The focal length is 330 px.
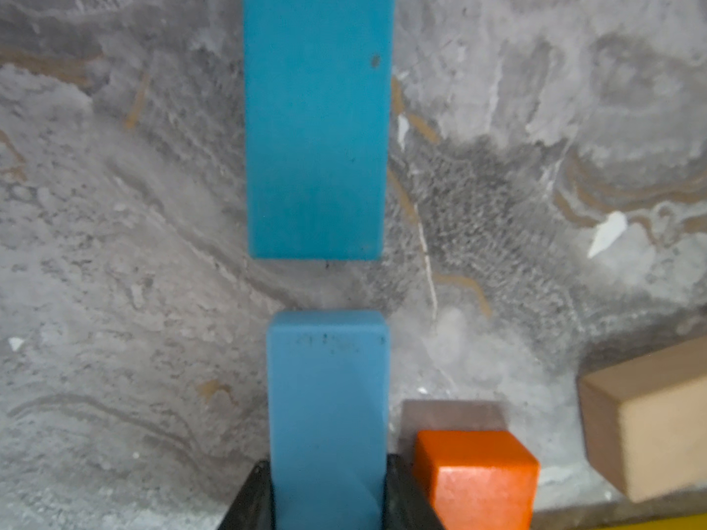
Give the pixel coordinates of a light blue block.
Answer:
(326, 389)

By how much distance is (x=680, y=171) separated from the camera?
3.68 inches

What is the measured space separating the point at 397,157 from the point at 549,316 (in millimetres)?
58

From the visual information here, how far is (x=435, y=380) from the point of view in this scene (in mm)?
93

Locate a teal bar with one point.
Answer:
(317, 123)

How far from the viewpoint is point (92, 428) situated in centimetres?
8.2

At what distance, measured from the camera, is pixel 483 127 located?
8.5 cm

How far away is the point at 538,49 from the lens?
84 mm

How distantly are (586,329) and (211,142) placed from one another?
0.109m

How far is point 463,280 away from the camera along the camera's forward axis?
9.0 cm

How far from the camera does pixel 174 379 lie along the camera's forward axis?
3.27 inches

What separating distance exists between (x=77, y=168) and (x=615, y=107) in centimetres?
13.0

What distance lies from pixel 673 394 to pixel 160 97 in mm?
139

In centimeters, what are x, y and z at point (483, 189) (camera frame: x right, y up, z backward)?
(3.2, 1.7, -8.7)

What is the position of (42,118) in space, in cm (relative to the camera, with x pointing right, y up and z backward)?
(-7.0, 3.1, -7.0)

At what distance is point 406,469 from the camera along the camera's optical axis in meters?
0.085

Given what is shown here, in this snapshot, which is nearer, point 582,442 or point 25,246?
point 25,246

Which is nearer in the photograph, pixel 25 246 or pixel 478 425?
pixel 25 246
